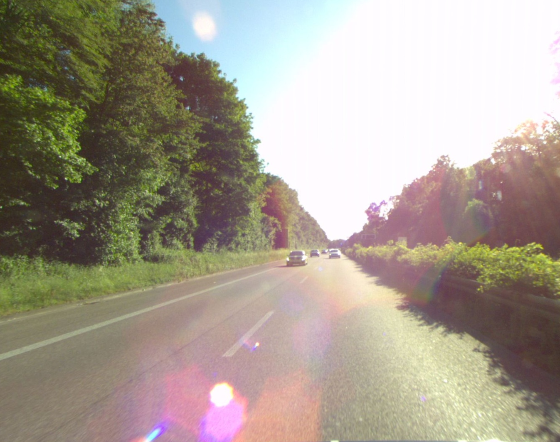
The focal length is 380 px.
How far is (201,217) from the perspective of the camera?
3486 cm

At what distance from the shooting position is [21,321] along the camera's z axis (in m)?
10.9

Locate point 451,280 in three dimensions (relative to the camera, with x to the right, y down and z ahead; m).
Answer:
(4.42, 1.51, 9.02)

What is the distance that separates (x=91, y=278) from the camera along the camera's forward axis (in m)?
16.8

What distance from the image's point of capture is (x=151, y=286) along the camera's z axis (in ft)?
58.9

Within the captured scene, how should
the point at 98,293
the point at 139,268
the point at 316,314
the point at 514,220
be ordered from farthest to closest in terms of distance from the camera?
the point at 514,220 → the point at 139,268 → the point at 98,293 → the point at 316,314

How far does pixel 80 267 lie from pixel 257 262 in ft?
73.8

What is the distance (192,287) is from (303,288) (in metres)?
5.59

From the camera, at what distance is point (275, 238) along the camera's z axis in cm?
7632

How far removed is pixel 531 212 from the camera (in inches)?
1488

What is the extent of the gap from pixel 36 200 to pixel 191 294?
289 inches

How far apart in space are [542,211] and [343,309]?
3005 cm

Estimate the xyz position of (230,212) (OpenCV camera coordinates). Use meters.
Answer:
(-4.54, -0.77, 39.36)

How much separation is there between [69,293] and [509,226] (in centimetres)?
3991

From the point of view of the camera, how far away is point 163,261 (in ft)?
84.4

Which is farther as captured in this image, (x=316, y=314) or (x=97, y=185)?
(x=97, y=185)

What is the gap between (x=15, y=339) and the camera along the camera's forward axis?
8466 millimetres

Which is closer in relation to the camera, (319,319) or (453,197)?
(319,319)

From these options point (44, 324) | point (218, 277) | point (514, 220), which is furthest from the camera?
point (514, 220)

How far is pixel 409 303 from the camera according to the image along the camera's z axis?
10121mm

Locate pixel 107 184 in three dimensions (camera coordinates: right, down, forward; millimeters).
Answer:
(-8071, -1674, 20074)

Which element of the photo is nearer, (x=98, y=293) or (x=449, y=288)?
(x=449, y=288)

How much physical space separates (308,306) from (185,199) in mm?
21301
